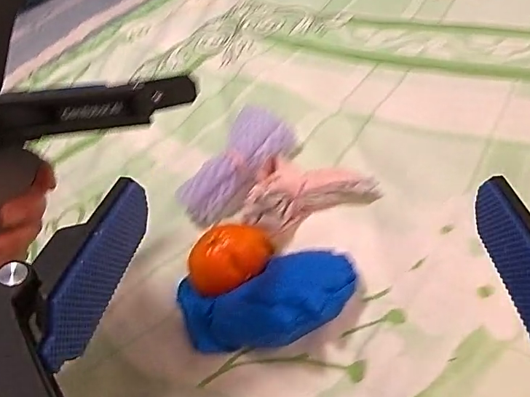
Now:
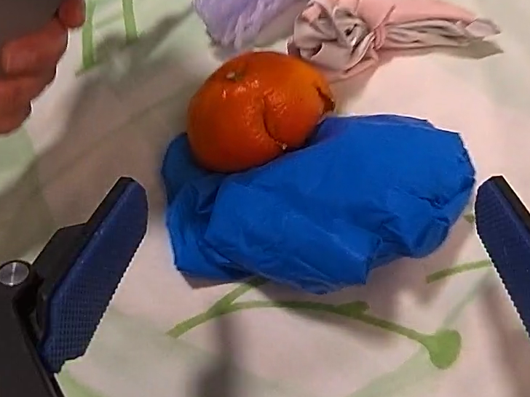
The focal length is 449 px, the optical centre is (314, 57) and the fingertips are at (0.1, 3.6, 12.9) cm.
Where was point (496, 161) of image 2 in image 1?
[378, 264]
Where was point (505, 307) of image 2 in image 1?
[389, 345]
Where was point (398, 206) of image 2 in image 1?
[309, 293]
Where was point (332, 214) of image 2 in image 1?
[275, 303]
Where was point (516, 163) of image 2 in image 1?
[388, 265]
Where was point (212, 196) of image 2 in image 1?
[209, 308]
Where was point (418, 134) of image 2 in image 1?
[325, 256]
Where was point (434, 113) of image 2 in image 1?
[337, 243]
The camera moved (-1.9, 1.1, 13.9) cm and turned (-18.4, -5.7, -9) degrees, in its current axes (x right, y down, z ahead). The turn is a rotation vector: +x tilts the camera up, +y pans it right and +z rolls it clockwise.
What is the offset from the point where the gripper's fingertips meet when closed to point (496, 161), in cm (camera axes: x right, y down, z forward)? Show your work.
Match in image 1: (378, 264)
Lens distortion: too large to triangulate
Depth by eye: about 17.8 cm
Right of the camera: about 7.9 cm
Down from the camera: about 4.5 cm
Offset = (right, down, depth) - fingertips = (7.9, 4.5, 17.8) - (0.1, 3.6, 12.9) = (7.8, 0.9, 4.9) cm
If I closed now, would that point be between the fingertips? no
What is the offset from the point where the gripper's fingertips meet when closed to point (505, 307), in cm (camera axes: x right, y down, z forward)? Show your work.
Match in image 1: (389, 345)
Lens distortion: too large to triangulate
Depth by eye: about 13.1 cm
Right of the camera: about 6.8 cm
Down from the camera: about 8.9 cm
Offset = (right, down, depth) - fingertips = (6.8, 8.9, 13.1) - (0.1, 3.6, 12.9) = (6.7, 5.3, 0.2) cm
If I closed now, would that point be between the fingertips? no
